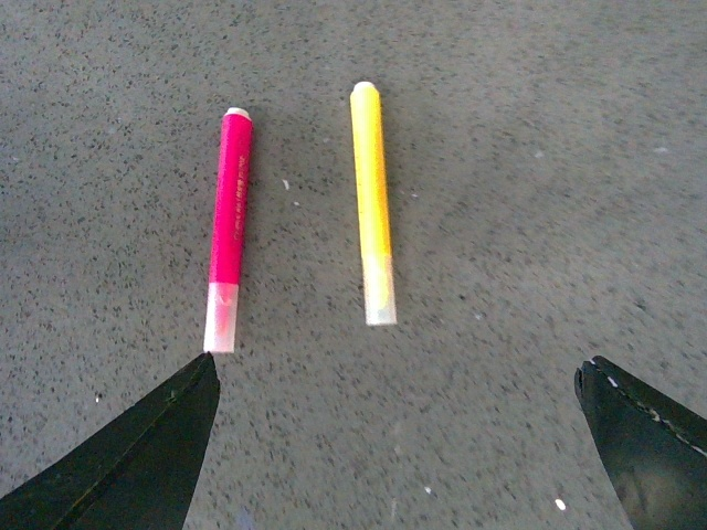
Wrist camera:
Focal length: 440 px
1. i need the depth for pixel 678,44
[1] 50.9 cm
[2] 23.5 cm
2
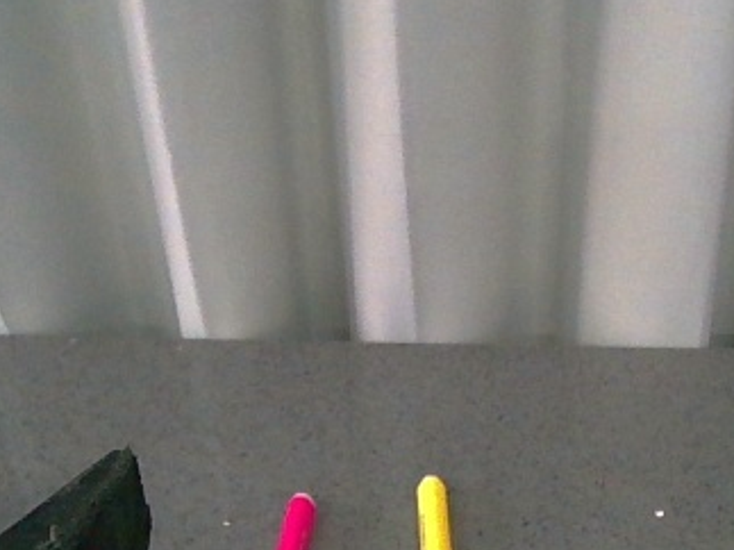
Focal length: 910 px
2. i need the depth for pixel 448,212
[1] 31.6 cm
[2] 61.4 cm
2
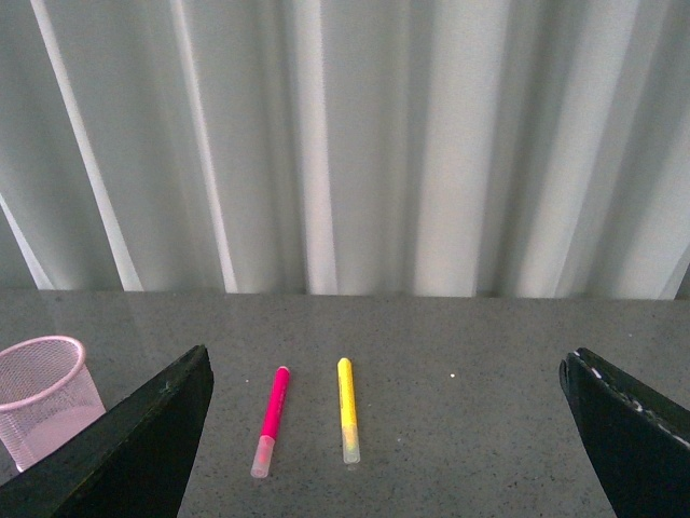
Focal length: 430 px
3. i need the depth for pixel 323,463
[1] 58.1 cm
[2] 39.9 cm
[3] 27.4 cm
2
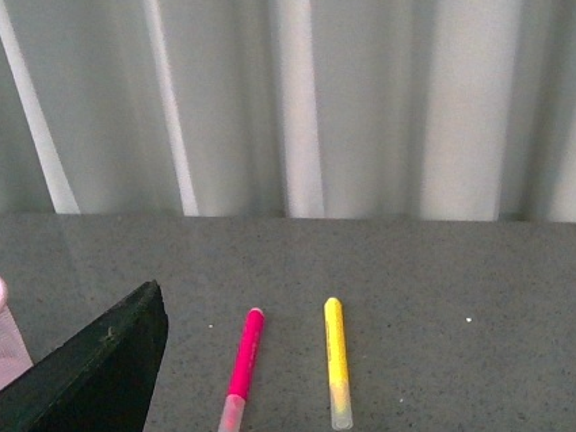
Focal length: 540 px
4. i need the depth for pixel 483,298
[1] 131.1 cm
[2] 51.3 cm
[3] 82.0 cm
2
